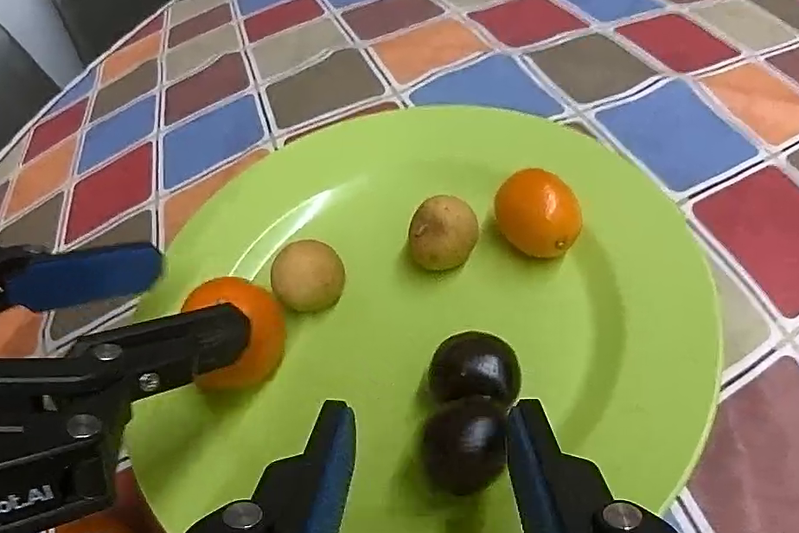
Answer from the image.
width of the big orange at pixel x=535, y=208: 33 millimeters
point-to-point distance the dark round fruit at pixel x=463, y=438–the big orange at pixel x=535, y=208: 89 millimeters
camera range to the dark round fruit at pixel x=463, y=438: 135 millimeters
